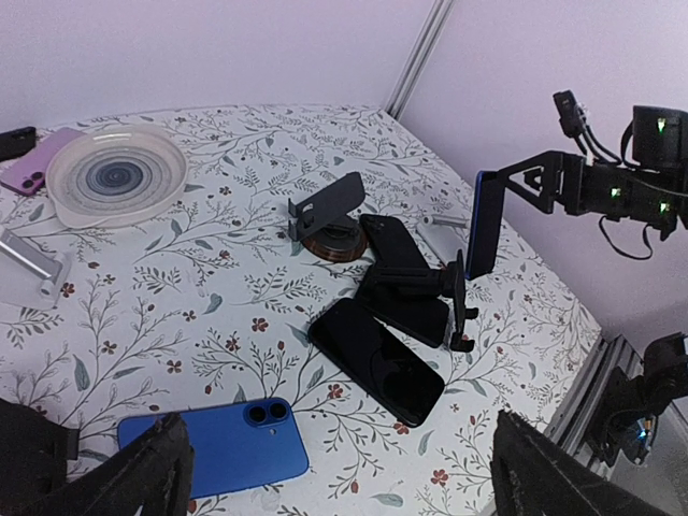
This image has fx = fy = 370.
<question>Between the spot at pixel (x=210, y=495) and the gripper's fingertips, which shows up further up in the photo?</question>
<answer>the gripper's fingertips</answer>
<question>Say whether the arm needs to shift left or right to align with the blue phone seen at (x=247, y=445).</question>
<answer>left</answer>
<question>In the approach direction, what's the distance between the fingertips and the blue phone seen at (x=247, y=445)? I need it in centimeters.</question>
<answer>10.3 cm</answer>
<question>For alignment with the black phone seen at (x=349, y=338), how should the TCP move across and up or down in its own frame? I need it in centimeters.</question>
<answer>right 0.8 cm, down 14.4 cm</answer>
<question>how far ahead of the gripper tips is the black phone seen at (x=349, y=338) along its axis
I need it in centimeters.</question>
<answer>22.6 cm</answer>
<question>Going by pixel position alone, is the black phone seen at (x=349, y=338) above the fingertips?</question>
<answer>yes</answer>
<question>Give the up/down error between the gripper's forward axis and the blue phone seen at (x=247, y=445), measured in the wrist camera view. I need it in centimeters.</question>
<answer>down 16.0 cm</answer>
